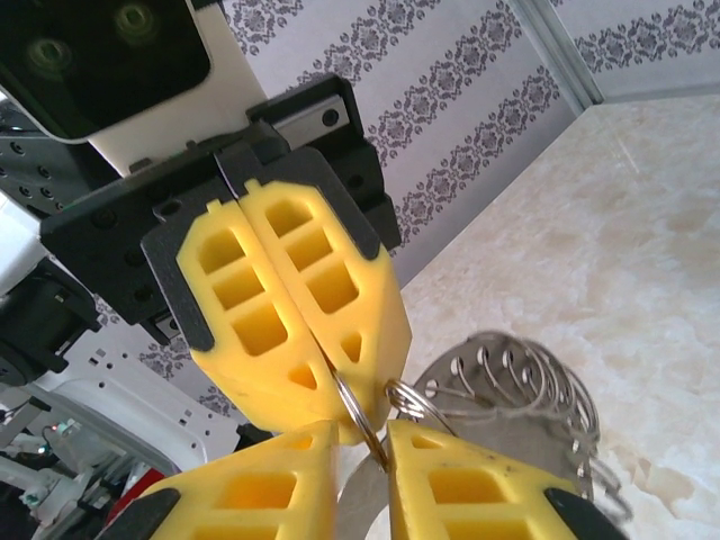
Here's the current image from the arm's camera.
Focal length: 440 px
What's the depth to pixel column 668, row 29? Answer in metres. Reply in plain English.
Looking through the camera, pixel column 668, row 29 is about 0.597 metres away.
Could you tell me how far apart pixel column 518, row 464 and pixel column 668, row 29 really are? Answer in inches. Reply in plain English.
Between pixel column 518, row 464 and pixel column 668, row 29, the distance is 29.6 inches.
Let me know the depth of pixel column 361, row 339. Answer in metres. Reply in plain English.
Looking through the camera, pixel column 361, row 339 is about 0.097 metres away.
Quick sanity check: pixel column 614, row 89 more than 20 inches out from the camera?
Yep
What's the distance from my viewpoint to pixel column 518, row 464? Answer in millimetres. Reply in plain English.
Pixel column 518, row 464 is at a depth of 71 millimetres.
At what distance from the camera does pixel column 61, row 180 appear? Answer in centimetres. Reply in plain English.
Pixel column 61, row 180 lies at roughly 20.5 centimetres from the camera.
